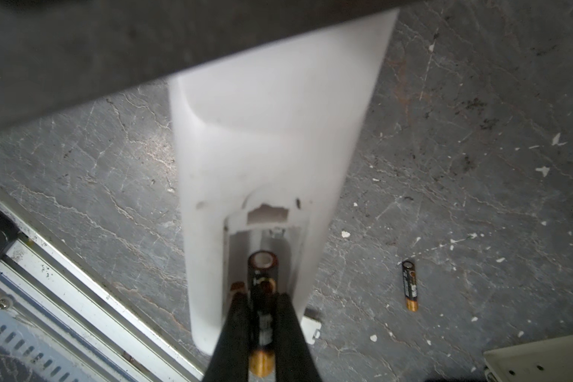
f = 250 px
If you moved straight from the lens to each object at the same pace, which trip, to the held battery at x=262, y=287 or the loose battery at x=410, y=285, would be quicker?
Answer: The held battery.
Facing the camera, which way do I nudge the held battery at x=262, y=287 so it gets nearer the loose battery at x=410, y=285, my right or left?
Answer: Left.
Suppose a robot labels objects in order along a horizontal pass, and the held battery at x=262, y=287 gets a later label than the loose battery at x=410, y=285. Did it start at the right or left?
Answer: Right.
